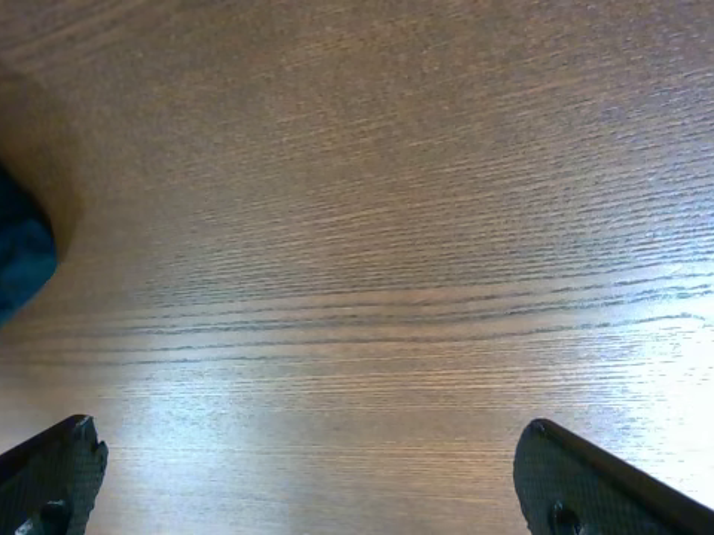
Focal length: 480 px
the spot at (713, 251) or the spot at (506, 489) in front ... The spot at (713, 251).
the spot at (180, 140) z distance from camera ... 221 millimetres.
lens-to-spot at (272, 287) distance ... 244 millimetres.
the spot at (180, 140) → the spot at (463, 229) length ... 136 millimetres.
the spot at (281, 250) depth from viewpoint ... 234 millimetres.
